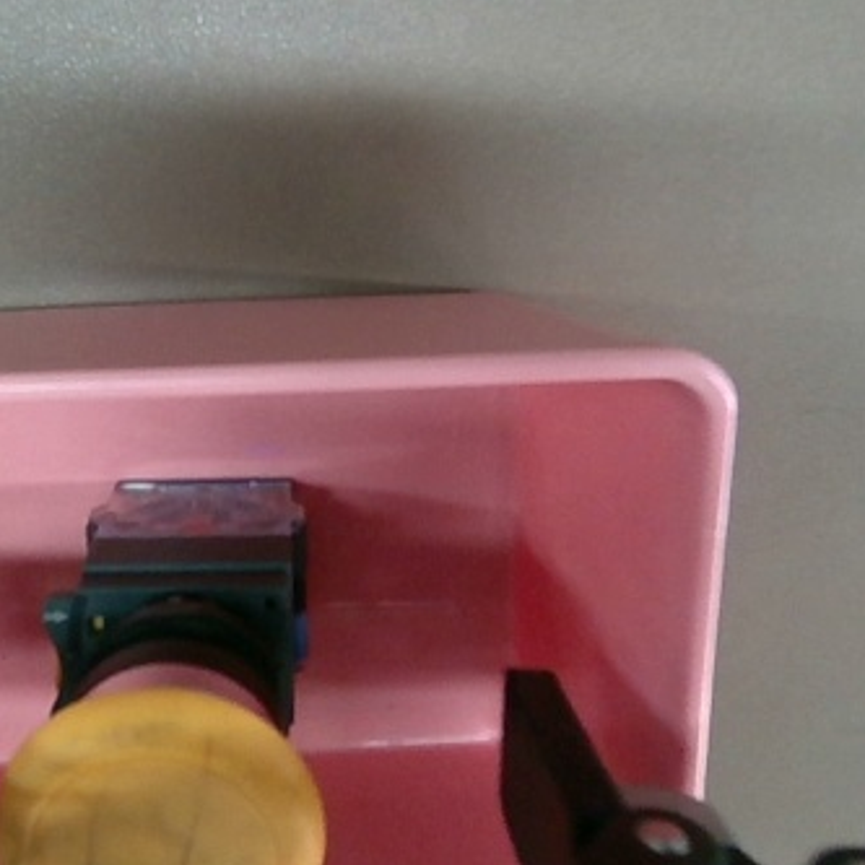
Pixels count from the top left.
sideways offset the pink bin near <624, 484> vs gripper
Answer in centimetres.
That's 5.8cm to the right.
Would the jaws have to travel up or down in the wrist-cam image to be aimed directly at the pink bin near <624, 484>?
Up from the camera's view.
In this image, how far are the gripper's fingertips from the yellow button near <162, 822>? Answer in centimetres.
5.4cm from the fingertips.
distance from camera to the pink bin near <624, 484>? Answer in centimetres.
14.3cm.
